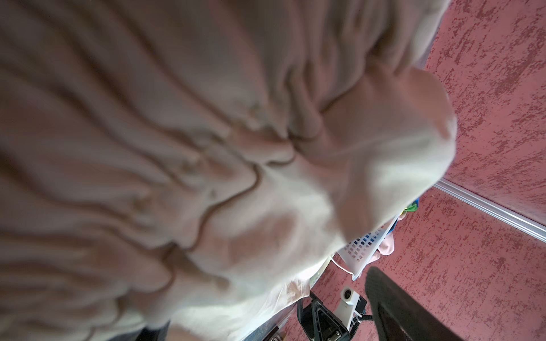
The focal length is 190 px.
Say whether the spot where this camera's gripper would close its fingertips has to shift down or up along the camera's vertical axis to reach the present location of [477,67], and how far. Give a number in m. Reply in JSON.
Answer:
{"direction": "up", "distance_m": 0.220}

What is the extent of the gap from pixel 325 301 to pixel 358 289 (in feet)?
0.476

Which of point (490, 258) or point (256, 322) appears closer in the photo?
point (256, 322)

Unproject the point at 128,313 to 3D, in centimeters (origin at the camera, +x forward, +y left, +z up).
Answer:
(6.5, 4.8, -4.6)

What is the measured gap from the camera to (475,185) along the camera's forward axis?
64.2cm

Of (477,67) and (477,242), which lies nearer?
(477,67)

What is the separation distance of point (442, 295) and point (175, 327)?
92.6 centimetres

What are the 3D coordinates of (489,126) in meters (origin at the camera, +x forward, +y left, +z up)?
(0.417, -0.478, 0.088)

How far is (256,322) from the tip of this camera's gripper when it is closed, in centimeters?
16.3

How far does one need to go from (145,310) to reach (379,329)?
94mm

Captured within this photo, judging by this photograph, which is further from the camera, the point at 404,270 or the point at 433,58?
the point at 404,270

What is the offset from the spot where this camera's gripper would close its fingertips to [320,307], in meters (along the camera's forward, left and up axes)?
(0.286, -0.098, -0.205)

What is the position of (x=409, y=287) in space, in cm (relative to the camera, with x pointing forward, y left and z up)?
(71.2, -51.6, -41.2)

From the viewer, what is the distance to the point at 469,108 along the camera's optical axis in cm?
41.3

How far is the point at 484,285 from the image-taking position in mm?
639

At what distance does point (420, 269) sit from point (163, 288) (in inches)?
36.73

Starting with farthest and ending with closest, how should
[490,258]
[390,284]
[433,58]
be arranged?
[490,258], [433,58], [390,284]

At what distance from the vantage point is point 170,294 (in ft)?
0.224

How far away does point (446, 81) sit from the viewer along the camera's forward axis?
39.8cm

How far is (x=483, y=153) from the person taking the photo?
49.5 cm

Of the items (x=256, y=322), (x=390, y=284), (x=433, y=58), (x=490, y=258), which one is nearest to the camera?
(x=390, y=284)

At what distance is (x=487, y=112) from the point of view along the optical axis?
39.6cm

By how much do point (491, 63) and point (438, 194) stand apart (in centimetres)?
58.1

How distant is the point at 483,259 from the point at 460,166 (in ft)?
1.089

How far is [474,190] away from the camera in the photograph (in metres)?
0.669

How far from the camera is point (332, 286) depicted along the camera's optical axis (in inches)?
31.96
